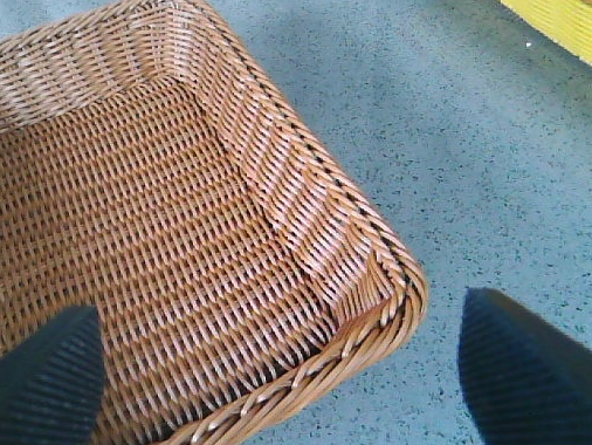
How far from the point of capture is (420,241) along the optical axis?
35.8cm

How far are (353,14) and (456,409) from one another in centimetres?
36.0

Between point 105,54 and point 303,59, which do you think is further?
point 303,59

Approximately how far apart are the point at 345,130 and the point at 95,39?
20.3cm

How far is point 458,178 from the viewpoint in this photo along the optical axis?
0.386 m

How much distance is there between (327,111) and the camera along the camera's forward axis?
1.438ft

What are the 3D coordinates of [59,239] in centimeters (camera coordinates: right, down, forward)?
(-15.0, 1.0, 36.6)

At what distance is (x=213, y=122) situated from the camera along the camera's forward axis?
417 millimetres

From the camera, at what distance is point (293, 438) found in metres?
0.294

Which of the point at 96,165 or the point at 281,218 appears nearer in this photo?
the point at 281,218

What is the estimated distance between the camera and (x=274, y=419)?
23.6 centimetres

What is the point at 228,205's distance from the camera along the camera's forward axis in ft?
1.220

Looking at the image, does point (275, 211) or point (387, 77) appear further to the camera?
point (387, 77)

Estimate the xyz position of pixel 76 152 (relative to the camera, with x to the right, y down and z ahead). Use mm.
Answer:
(-158, -50, 412)

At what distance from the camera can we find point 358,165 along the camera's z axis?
0.401 m

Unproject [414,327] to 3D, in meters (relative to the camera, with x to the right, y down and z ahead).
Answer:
(0.052, 0.045, 0.254)

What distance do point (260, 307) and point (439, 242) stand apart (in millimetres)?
118

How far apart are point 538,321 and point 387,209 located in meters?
0.287

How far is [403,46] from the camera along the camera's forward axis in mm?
481

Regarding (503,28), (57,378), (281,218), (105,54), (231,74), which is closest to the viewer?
(57,378)

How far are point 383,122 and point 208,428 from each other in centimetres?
26.7

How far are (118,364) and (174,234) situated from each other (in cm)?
8.7

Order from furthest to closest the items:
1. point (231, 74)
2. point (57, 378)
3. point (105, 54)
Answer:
point (105, 54) → point (231, 74) → point (57, 378)
